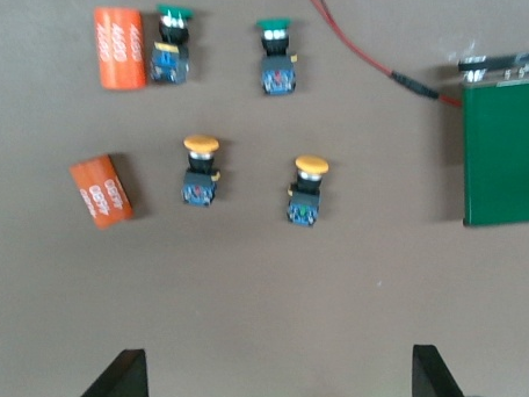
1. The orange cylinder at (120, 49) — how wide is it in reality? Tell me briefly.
I'd say 4.5 cm.
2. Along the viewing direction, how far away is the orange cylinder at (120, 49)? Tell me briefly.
It's 46.7 cm away.
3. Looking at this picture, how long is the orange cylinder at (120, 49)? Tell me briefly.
It's 8.1 cm long.
